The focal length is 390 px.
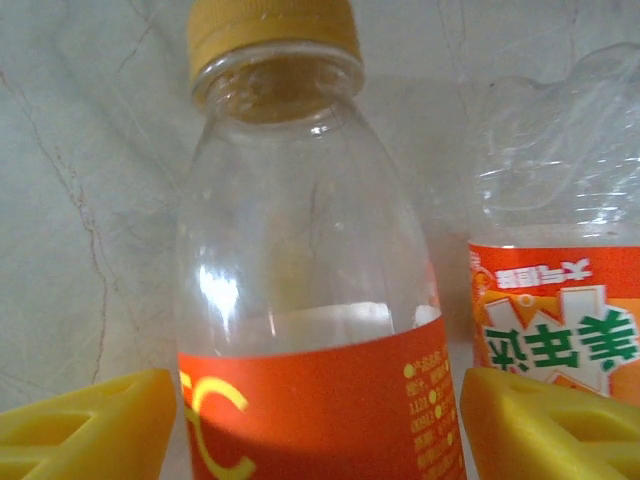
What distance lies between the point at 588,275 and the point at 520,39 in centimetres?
10.1

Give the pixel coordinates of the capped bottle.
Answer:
[310, 300]

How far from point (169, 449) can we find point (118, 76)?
0.338 feet

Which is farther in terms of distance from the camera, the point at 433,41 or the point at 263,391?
the point at 433,41

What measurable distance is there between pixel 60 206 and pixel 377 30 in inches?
4.26

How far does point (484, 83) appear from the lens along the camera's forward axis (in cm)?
14.0

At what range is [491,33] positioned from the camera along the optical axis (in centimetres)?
14.1

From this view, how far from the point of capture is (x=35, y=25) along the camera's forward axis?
3.86 inches

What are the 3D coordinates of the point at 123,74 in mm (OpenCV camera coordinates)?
(-51, -45, 104)

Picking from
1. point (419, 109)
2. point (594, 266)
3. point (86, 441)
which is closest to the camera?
point (86, 441)

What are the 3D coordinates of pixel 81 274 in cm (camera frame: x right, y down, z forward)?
(-6.1, 0.9, 10.2)

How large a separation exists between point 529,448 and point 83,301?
0.345 ft

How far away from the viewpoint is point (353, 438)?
0.215 ft

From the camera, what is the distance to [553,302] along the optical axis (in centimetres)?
9.4

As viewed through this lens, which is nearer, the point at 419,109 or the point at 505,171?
the point at 505,171

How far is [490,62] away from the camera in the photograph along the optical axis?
0.463ft

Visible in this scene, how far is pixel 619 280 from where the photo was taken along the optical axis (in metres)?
0.089

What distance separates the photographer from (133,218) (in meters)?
0.105
